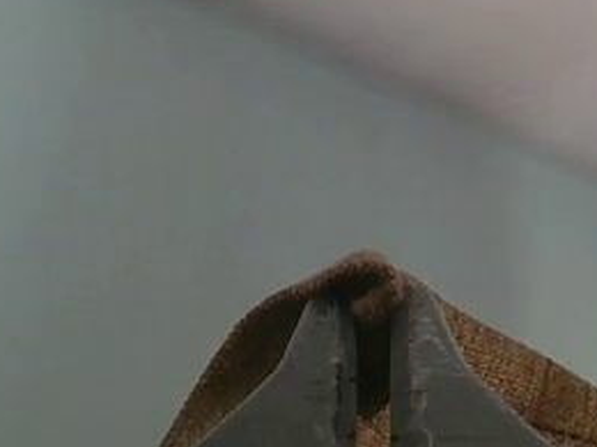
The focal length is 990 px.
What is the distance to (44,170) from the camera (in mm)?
634

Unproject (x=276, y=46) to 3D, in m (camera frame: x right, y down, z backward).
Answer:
(-0.016, -0.142, -0.793)

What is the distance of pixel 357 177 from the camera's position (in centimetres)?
78.2

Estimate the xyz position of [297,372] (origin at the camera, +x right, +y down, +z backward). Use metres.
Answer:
(0.000, 0.016, -0.108)

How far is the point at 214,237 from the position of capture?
0.682 meters

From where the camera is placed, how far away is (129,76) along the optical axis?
701 millimetres

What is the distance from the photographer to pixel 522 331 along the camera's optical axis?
813 mm

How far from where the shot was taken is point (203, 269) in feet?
2.188

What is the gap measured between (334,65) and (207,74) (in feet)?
0.404

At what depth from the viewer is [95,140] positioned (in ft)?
2.178

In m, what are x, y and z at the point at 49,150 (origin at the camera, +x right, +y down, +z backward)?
(-0.156, -0.047, -0.642)

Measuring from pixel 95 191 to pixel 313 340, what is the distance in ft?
1.792

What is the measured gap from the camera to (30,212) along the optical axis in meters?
0.618

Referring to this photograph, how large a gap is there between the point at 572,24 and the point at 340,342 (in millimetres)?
703

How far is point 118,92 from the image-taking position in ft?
2.264
